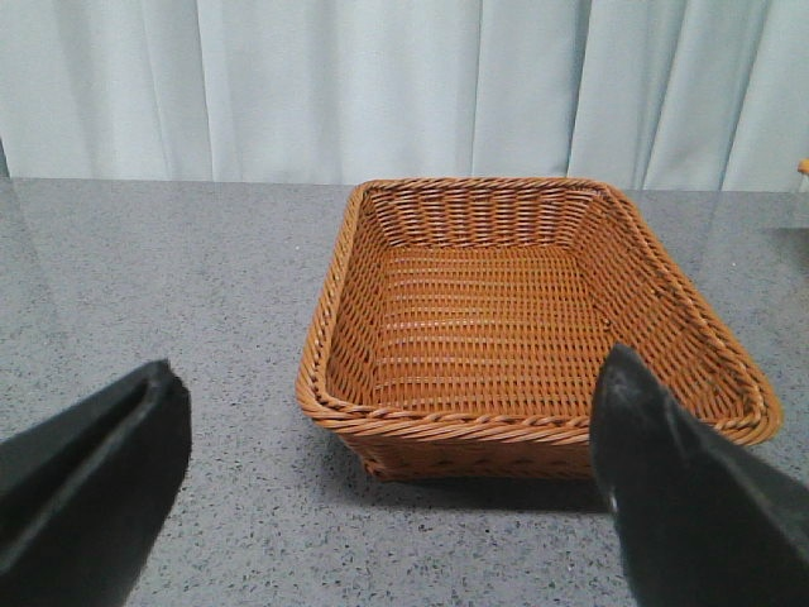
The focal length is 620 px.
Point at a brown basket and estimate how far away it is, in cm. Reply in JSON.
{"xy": [478, 297], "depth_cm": 50.7}
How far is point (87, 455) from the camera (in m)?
0.074
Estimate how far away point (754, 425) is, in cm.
29.7
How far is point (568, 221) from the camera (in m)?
0.580
